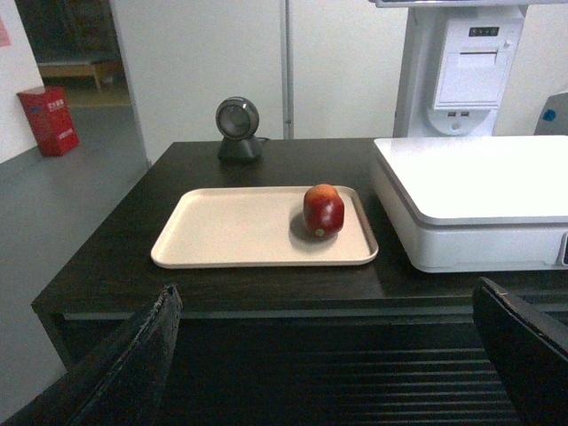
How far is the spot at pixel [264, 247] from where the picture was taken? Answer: About 49.3 cm.
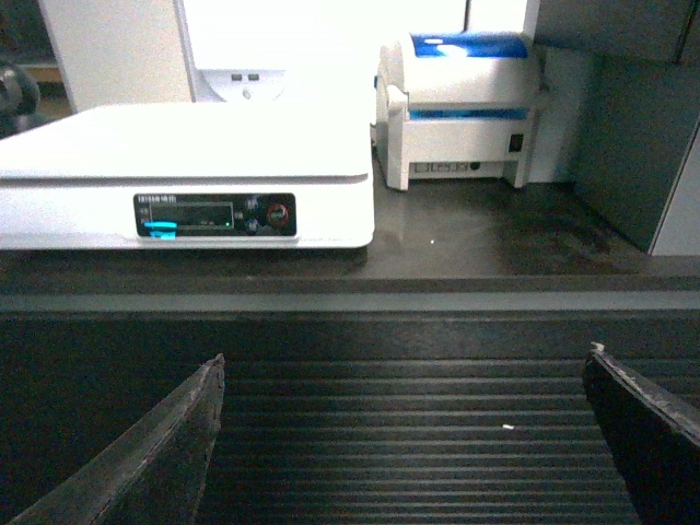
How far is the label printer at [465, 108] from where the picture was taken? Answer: About 49.1 cm.
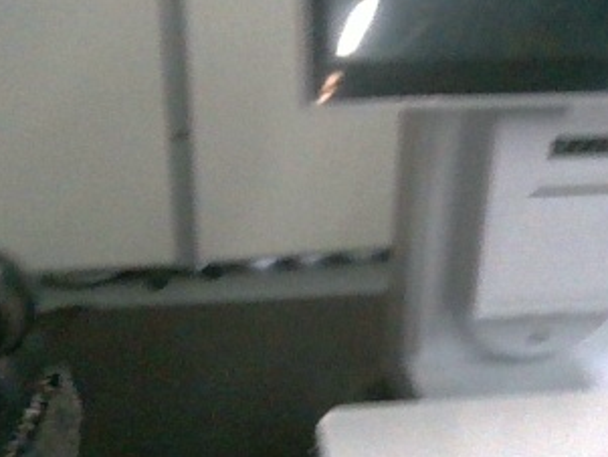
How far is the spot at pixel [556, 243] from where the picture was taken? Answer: About 53.6 cm.
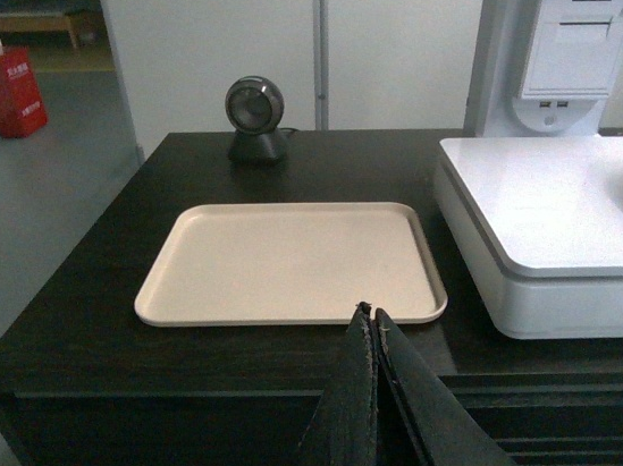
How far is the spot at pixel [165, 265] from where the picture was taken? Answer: About 50.4 cm.
